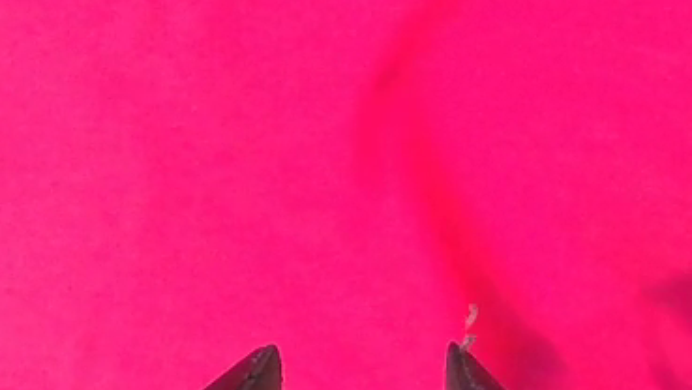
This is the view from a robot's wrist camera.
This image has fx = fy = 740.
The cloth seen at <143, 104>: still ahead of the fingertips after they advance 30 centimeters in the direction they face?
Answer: No.
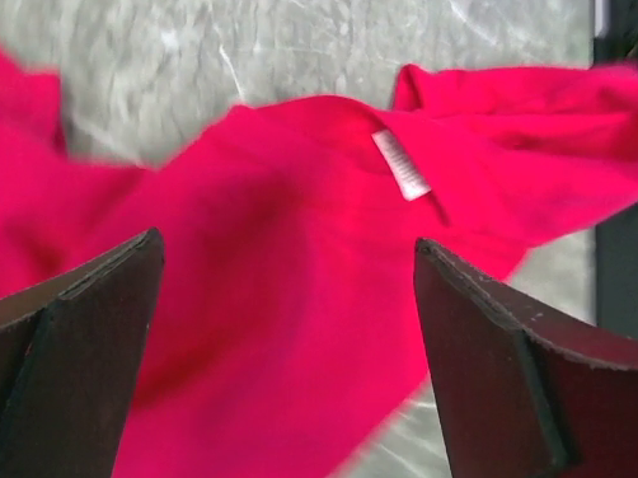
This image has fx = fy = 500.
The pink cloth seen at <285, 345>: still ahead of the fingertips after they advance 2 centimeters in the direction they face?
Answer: No.
